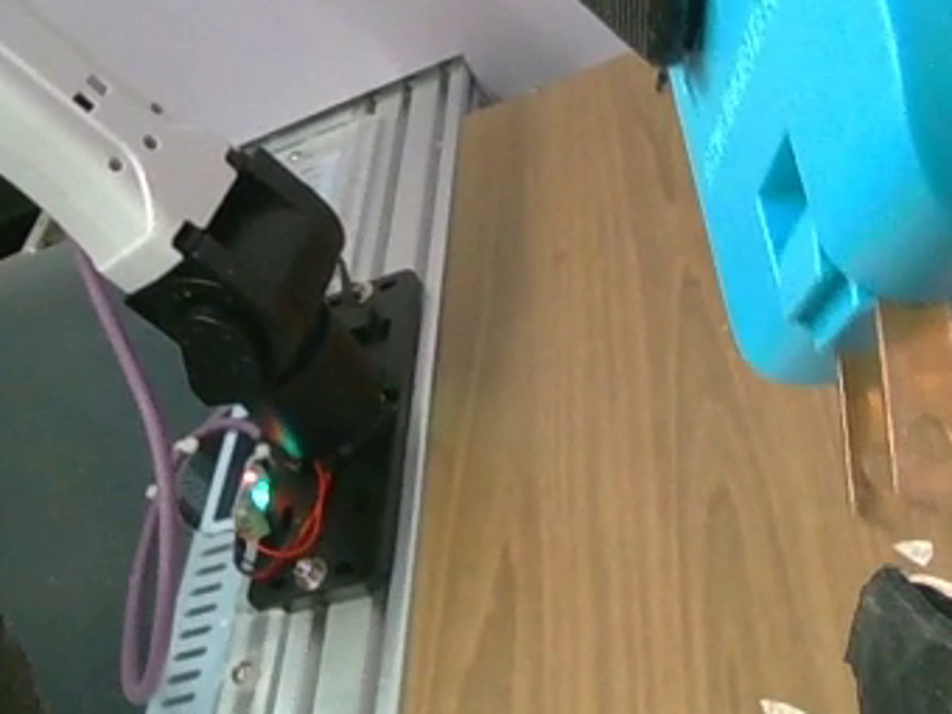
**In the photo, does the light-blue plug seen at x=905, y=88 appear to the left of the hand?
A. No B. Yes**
A.

